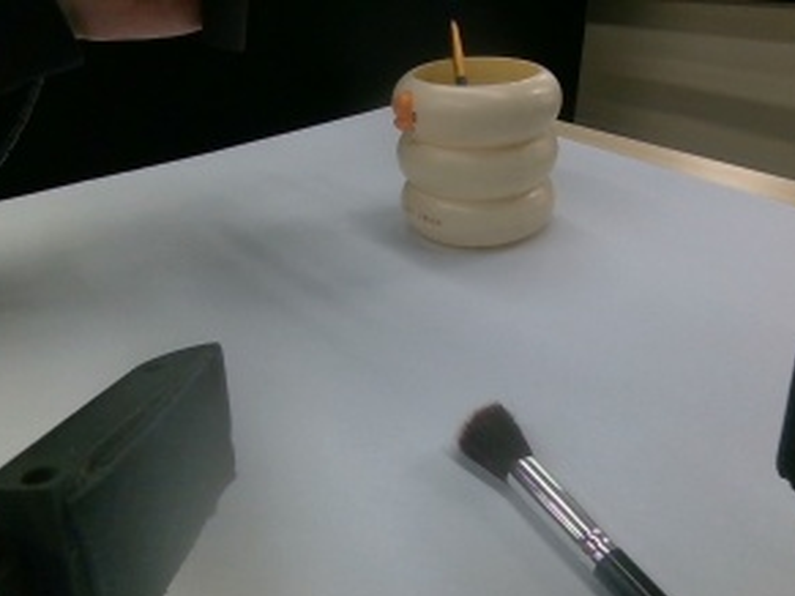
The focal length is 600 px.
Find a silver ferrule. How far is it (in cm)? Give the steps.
Position in the image: (531, 477)
Opposite edges: (516, 461), (606, 557)
Size in the image = √((606 - 516)² + (557 - 461)²) = 132 px
Real size ≈ 4.5 cm
Distance from the camera = focal length · real size / size in the image = 600 · 4.5 / 132 = 20.5 cm
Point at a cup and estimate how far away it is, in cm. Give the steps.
Position in the image: (479, 143)
Opposite edges: (397, 151), (555, 151)
Size in the image = 555 - 397 = 158 px
Real size ≈ 9.7 cm
Distance from the camera = focal length · real size / size in the image = 600 · 9.7 / 158 = 36.8 cm
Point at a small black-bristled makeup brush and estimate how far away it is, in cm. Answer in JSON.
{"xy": [495, 444], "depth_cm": 22.3}
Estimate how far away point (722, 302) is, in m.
0.318
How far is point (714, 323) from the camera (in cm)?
30.3
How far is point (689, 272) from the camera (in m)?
0.346
